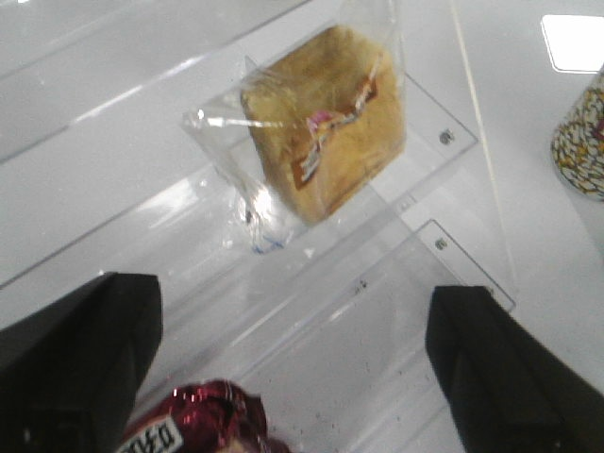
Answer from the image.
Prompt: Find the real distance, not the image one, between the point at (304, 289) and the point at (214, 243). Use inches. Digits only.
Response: 3

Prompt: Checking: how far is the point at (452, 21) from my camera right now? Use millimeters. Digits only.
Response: 478

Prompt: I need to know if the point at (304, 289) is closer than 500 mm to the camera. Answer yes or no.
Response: yes

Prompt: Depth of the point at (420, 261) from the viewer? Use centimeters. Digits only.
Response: 36

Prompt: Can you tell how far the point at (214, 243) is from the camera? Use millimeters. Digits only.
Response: 360

